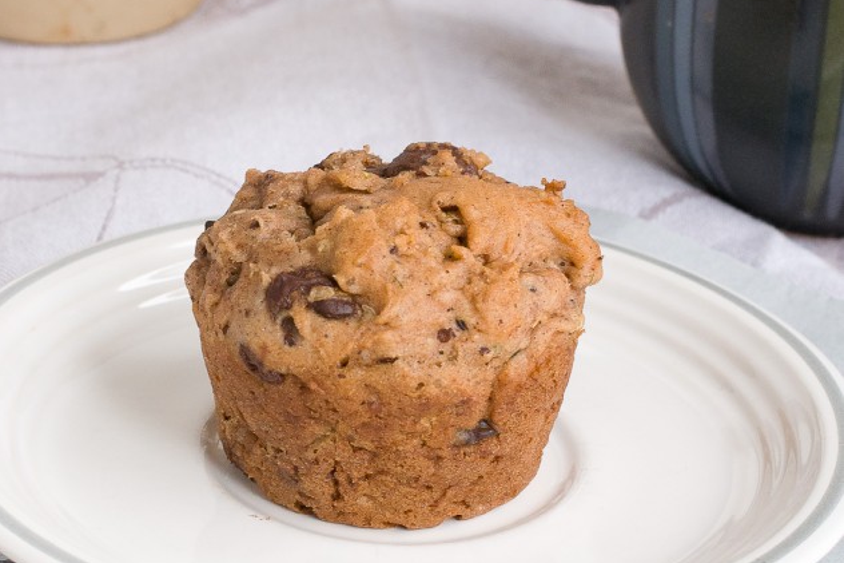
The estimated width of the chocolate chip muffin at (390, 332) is 3 inches.
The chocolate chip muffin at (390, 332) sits 15 inches from the camera.
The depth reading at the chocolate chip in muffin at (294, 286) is 16 inches.
